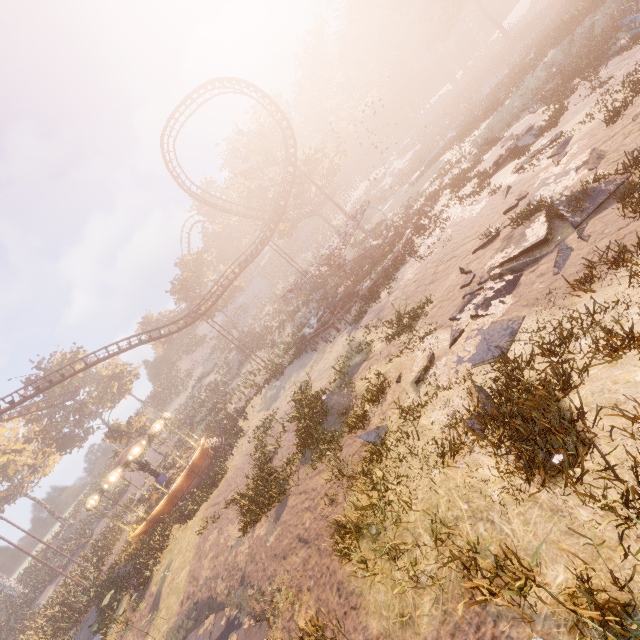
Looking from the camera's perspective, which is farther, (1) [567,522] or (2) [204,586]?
(2) [204,586]

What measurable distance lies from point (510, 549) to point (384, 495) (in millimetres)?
3012

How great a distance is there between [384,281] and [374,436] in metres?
12.7

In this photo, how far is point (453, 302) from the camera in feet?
37.7

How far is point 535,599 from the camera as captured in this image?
3746 mm

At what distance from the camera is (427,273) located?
14977 mm

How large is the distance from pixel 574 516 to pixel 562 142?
15.4m

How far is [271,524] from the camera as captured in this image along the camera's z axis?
10.4 meters

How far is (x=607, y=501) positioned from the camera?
3.66 metres

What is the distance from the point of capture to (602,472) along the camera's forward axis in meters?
3.95

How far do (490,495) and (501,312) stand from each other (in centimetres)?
547

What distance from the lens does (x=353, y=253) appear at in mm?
37125

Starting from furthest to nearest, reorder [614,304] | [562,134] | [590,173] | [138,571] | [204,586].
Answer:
[138,571] > [562,134] > [204,586] > [590,173] > [614,304]

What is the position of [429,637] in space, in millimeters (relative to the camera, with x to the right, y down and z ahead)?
(1561, 4527, 4562)

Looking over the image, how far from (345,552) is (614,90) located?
19280mm

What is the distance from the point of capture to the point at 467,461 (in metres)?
5.58

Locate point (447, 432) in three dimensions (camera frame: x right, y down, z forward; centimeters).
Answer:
(278, 245, 696)

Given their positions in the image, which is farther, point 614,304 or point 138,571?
point 138,571

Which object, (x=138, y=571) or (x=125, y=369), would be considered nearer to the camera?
(x=138, y=571)

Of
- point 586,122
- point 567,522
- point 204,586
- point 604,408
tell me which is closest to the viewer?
point 567,522

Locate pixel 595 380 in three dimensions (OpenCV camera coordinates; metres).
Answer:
(4.52, 0.99, 5.25)

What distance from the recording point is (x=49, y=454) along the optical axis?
49.7 meters

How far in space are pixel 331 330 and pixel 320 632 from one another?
19.5 metres
